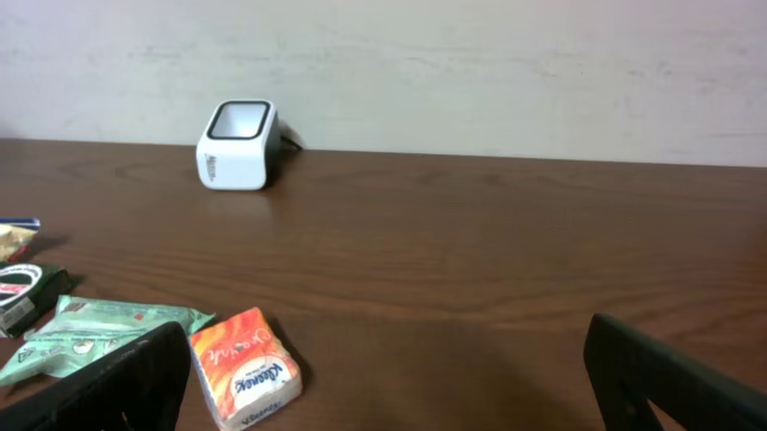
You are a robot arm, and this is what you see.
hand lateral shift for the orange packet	left: 8.1 cm
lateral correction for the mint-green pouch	left: 20.5 cm
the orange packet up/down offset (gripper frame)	down: 11.7 cm
